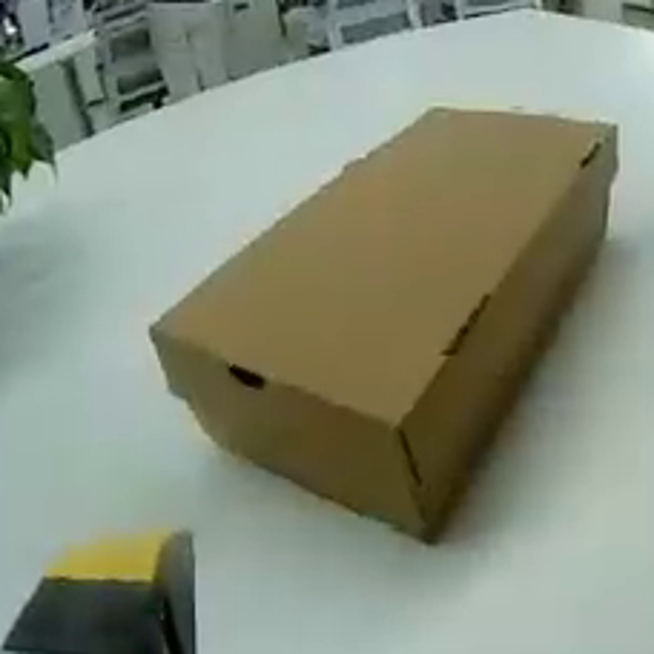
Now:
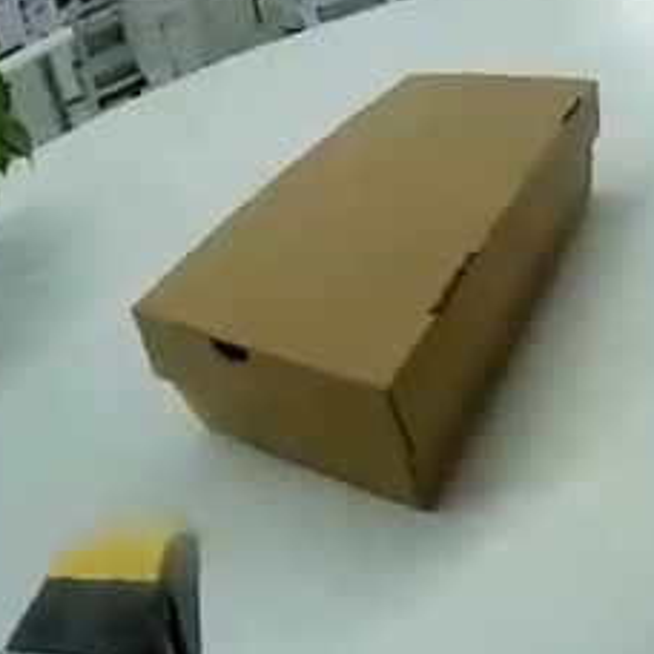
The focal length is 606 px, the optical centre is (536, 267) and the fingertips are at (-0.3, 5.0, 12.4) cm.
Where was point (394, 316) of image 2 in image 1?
[409, 353]
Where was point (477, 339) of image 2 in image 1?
[488, 378]
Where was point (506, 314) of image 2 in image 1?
[517, 352]
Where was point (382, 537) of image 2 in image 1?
[390, 565]
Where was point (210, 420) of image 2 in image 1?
[221, 439]
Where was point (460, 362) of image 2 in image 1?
[470, 401]
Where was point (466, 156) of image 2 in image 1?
[485, 193]
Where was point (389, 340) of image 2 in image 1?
[403, 378]
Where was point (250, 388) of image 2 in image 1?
[263, 411]
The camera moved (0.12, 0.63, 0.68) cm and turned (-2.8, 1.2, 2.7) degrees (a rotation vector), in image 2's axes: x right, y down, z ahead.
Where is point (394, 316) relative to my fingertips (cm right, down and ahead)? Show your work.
Match in image 1: (409, 353)
Lens distortion: too large to triangulate
Depth ≈ 23.2 cm
Right of the camera ≈ -5.6 cm
Down from the camera ≈ 2.0 cm
Offset = (right, down, depth) − fingertips = (-5.6, 2.0, 23.2) − (-0.3, 5.0, 12.4) = (-5.3, -3.0, 10.8) cm
Between the fingers? no
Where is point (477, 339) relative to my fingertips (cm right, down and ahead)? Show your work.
Match in image 1: (488, 378)
Lens distortion: too large to triangulate
Depth ≈ 28.1 cm
Right of the camera = (x − centre x) × depth ÷ focal length = (477 − 536) × 28.1 ÷ 606 = -2.7 cm
Down from the camera = (y − centre y) × depth ÷ focal length = (339 − 267) × 28.1 ÷ 606 = 3.3 cm
Offset = (right, down, depth) − fingertips = (-2.7, 3.3, 28.1) − (-0.3, 5.0, 12.4) = (-2.4, -1.7, 15.7) cm
Between the fingers? no
